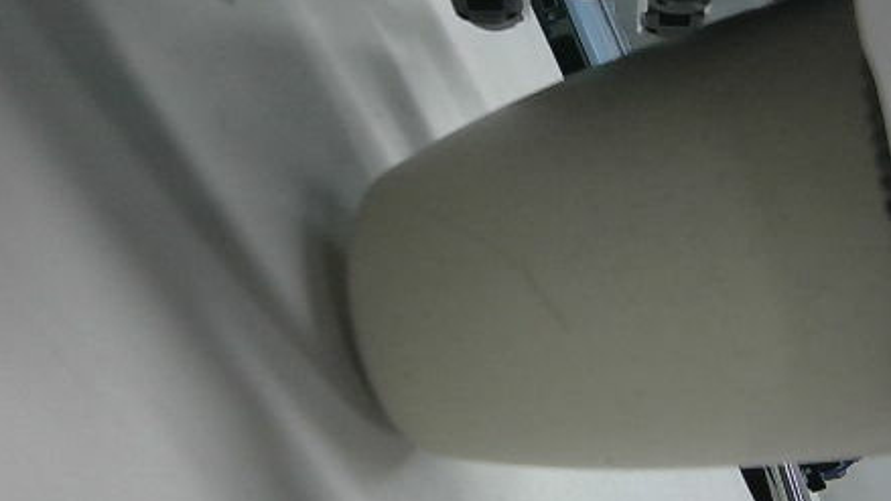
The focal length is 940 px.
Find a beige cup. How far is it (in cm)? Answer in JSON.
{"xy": [626, 291], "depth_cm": 11.3}
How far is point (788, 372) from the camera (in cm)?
10.7
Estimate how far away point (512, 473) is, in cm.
21.3
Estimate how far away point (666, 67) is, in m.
0.118
